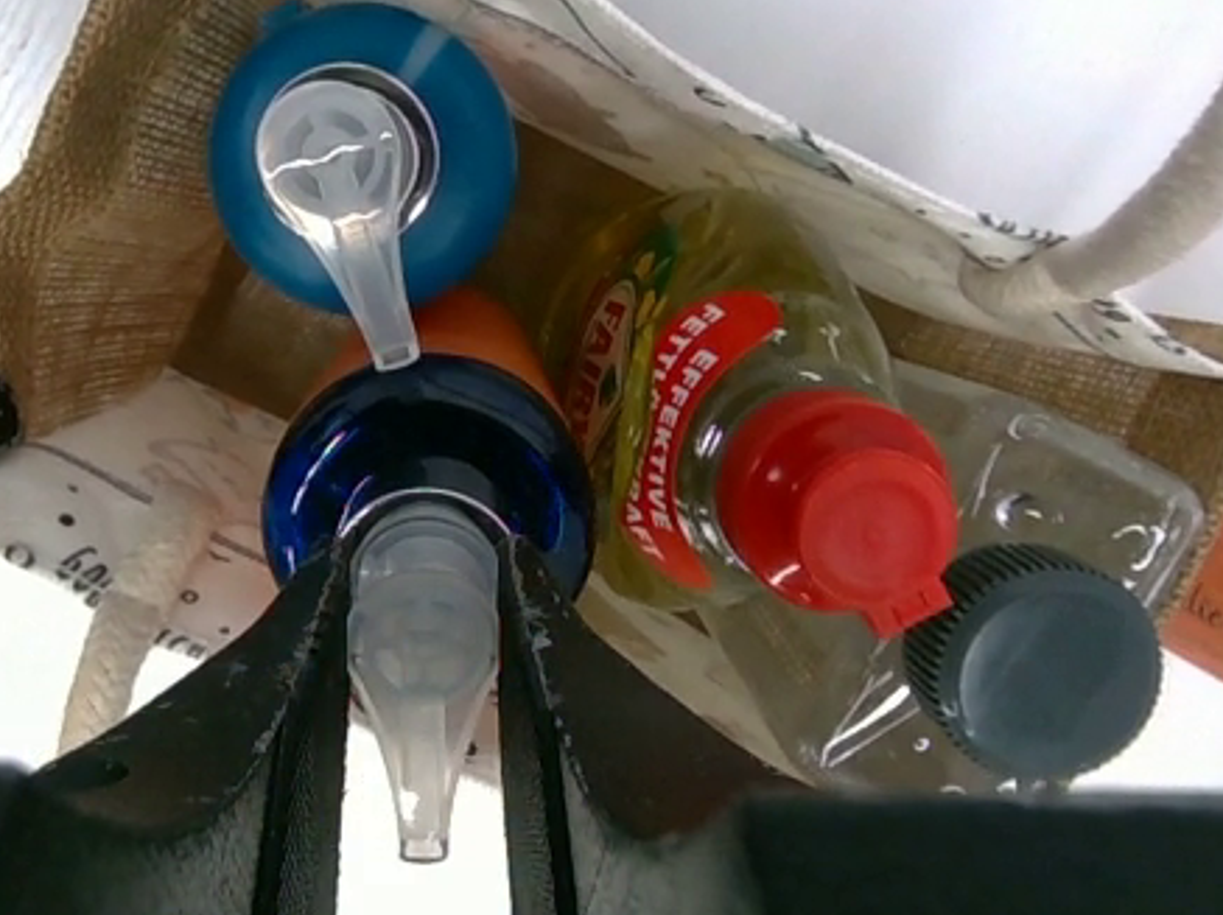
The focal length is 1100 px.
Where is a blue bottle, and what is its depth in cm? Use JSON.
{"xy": [362, 138], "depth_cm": 14.9}
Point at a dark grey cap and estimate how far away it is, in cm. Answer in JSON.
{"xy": [1034, 672], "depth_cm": 16.5}
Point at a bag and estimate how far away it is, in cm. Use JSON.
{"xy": [96, 278], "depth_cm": 22.6}
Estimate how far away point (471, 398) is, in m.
0.171
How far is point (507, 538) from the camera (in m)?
0.144
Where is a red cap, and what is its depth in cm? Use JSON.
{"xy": [835, 502], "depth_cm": 13.5}
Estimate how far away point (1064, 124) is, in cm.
32.8
